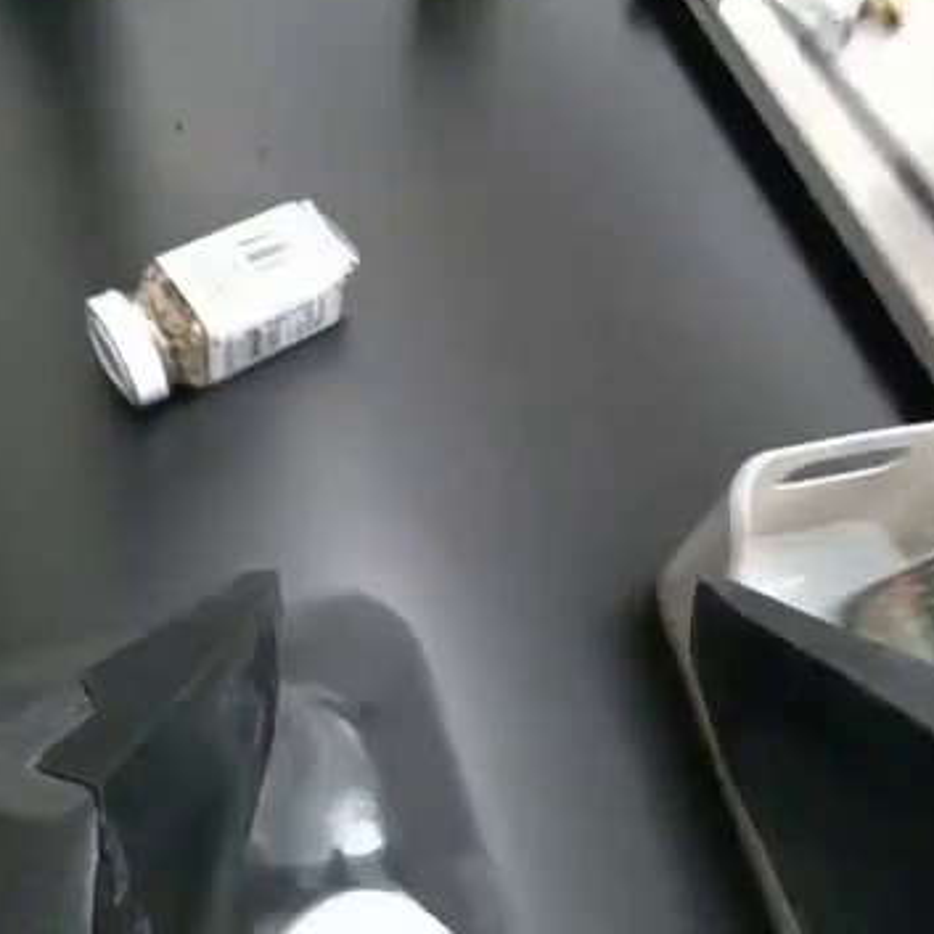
(1) Does the direction the gripper faces take it within 40 millimetres of the white-lidded jar at (234, 297)?
Solution: No
(2) am i left of the lid at (123, 329)
Solution: No
(3) Teleop check — nudging the hand 500 millimetres forward, would it still be short of the lid at (123, 329)?
Solution: No
